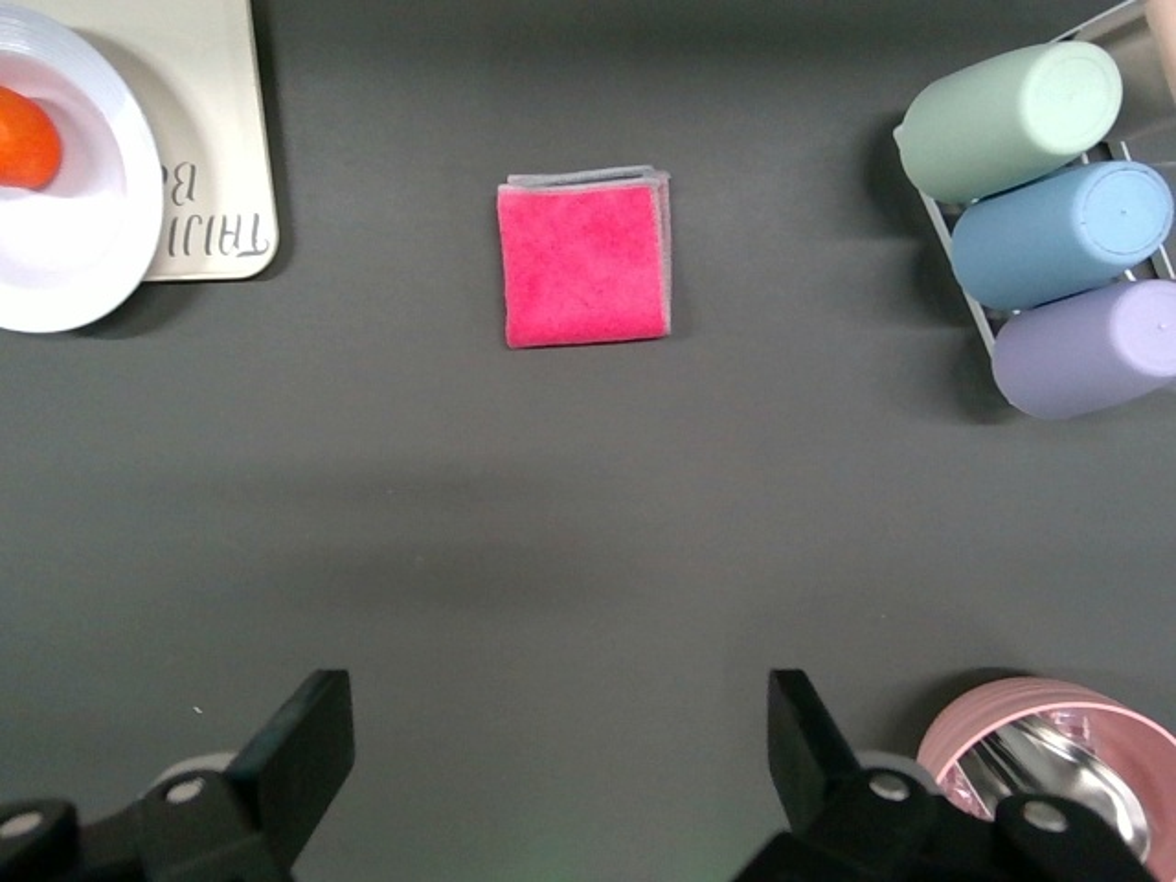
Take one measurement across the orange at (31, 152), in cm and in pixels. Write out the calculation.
True size ~ 6.0 cm
Edges: (31, 100), (31, 188)
Size in pixels = 188 - 100 = 88 px
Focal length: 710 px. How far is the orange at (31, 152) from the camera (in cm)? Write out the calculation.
Depth = focal length * true size / size in pixels = 710 * 6.0 / 88 = 48.4 cm
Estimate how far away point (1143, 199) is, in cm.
35.8
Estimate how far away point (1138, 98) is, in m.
0.375
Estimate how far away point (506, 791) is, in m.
0.627
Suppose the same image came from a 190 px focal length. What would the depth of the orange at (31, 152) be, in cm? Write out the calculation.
Depth = focal length * true size / size in pixels = 190 * 6.0 / 88 = 13.0 cm
